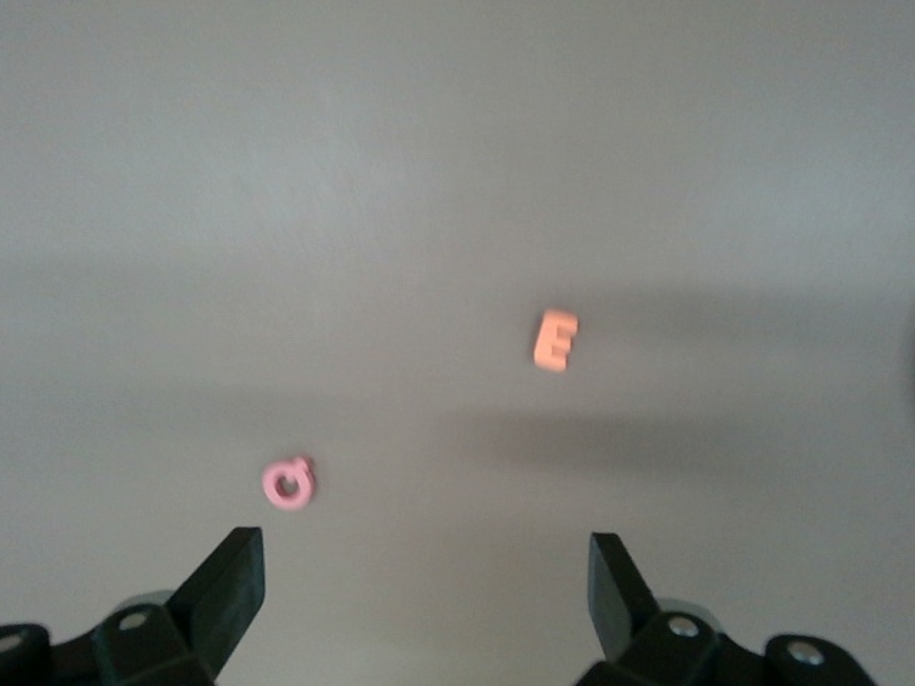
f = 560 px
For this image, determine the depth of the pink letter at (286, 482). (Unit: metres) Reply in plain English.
The distance from the camera to the pink letter at (286, 482) is 0.378 metres.

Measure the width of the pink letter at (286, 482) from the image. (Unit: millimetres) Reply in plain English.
To fit around the pink letter at (286, 482), the fingers should spread 36 millimetres.

